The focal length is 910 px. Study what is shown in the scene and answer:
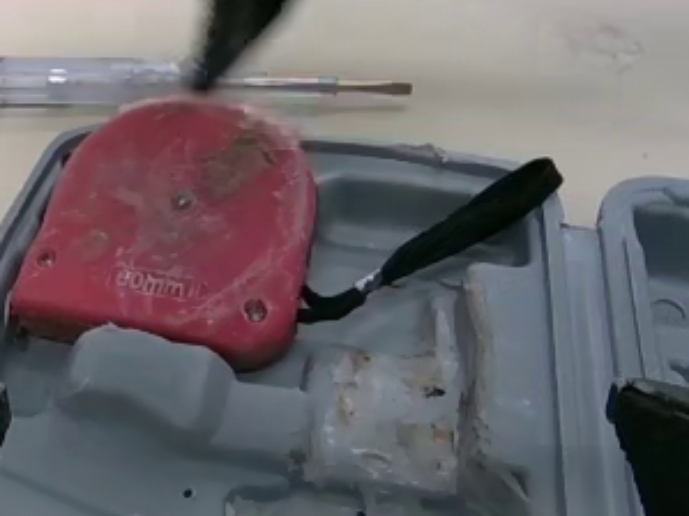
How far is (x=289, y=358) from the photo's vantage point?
18.7 centimetres

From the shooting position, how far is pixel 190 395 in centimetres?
16.4

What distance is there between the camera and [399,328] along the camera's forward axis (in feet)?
0.65

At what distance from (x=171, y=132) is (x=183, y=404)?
0.07m

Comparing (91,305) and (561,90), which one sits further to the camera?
(561,90)

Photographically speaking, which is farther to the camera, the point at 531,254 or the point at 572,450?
the point at 531,254

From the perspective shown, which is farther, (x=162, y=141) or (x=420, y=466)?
(x=162, y=141)

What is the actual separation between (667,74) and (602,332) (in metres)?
0.16

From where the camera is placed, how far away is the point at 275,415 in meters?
0.17

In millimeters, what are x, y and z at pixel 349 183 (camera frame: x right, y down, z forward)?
(0, -17, 215)

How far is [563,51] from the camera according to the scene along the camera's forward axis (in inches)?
12.22

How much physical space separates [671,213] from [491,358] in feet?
0.20

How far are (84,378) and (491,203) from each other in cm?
9.6

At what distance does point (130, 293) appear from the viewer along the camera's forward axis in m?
0.18

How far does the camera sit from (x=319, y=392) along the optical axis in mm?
178

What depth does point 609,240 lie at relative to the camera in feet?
0.64

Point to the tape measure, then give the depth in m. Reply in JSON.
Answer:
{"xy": [171, 226], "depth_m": 0.189}

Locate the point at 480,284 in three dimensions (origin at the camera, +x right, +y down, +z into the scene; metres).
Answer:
(0.027, 0.006, 0.189)
